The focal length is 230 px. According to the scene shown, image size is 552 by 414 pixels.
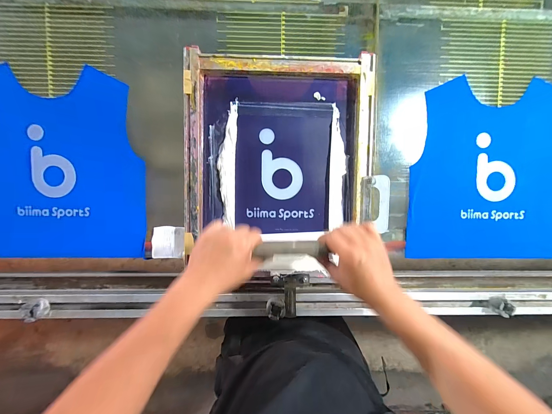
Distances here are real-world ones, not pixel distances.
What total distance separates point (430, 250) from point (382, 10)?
0.553 meters

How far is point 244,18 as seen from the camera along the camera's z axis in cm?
51.1

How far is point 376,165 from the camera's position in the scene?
53.8 cm

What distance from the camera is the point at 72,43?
0.511m

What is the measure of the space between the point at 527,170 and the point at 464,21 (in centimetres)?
36.2

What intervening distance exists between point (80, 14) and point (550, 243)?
1.177 m

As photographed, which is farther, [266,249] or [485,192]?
[485,192]

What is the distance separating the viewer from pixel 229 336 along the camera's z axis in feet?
1.785

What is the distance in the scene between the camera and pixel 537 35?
525 millimetres

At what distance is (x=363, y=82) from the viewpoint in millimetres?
489

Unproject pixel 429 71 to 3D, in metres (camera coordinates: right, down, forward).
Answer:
(0.344, -0.304, 0.522)

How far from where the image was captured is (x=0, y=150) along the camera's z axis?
1.601 ft

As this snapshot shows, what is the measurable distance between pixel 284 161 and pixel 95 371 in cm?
44.7

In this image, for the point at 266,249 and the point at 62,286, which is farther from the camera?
the point at 62,286

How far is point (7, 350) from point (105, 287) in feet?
4.795

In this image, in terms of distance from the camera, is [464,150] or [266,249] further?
[464,150]

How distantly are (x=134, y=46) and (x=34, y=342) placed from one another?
174.0cm

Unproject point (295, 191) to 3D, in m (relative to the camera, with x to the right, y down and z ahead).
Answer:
(0.044, -0.036, 0.523)

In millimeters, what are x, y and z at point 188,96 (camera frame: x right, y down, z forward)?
(-180, -230, 483)

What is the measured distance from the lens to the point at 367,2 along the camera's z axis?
0.515 metres

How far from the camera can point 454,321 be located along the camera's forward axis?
4.611 feet
